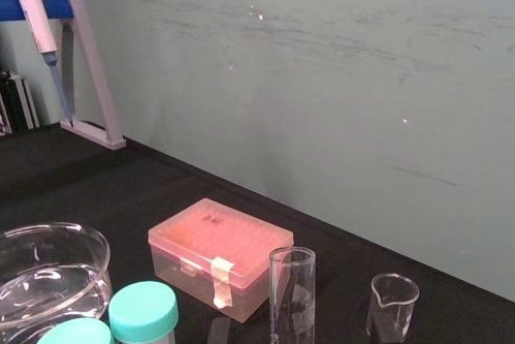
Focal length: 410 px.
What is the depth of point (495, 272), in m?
0.691
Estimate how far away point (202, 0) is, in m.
0.873
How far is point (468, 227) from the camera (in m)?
0.692
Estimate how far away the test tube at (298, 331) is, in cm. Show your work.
Actual span ≈ 1.8 cm
Endpoints: (270, 331), (314, 331)
Span in the image = 314 - 270 = 44 px
Distance from the camera = focal length * actual span / span in the image = 410 * 1.8 / 44 = 16.8 cm
